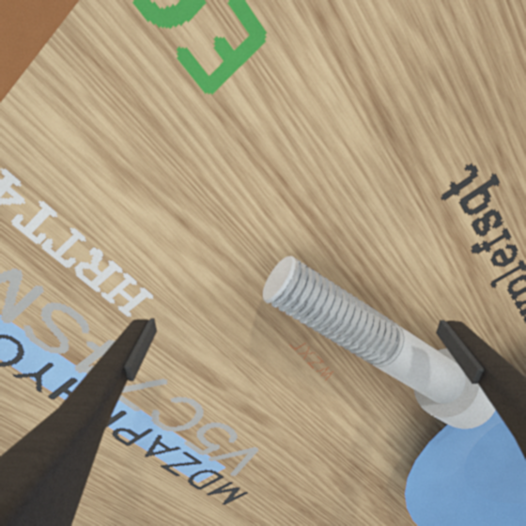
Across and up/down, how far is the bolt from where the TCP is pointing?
1.3 inches to the right and 0.5 inches down.
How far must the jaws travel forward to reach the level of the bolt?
Around 0.2 inches.
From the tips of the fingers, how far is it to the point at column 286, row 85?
Around 3.1 inches.
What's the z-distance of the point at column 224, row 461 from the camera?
Around 7.5 inches.
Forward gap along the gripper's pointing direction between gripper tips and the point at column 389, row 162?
Around 1.2 inches.
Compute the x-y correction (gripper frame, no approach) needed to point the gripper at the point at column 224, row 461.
1.4 inches to the left and 4.9 inches down.
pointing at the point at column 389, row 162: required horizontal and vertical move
1.3 inches to the right and 1.9 inches up.
